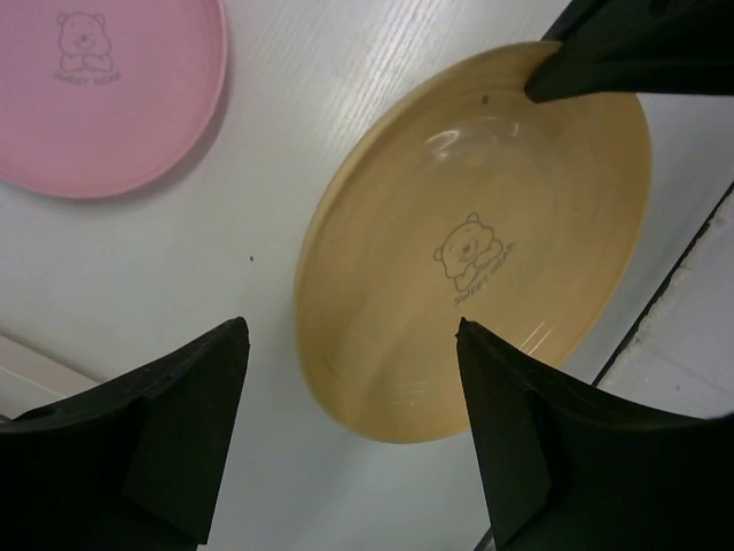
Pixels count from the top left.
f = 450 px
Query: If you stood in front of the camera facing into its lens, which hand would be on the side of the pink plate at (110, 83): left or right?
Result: right
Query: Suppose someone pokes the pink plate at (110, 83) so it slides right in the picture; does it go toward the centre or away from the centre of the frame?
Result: toward the centre
